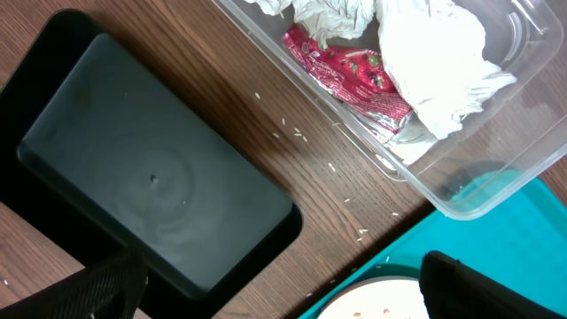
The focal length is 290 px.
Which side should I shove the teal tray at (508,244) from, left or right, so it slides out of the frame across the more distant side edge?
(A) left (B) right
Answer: B
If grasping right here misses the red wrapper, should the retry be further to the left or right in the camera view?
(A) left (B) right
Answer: B
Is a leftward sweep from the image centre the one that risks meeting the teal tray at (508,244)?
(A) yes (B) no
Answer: B
